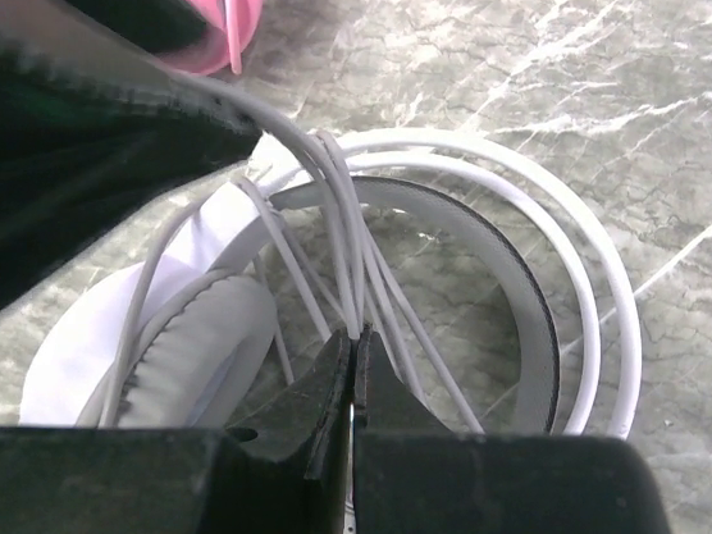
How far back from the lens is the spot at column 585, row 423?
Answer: 20.7 cm
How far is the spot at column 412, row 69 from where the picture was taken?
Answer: 23.9 cm
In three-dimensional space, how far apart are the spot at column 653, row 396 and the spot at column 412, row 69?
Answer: 17.9 cm
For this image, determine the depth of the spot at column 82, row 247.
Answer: 10.4 cm
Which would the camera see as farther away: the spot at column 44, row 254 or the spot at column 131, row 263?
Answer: the spot at column 131, row 263
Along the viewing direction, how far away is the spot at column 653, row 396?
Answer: 20.2 cm
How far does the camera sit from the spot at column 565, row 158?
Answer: 21.8 cm
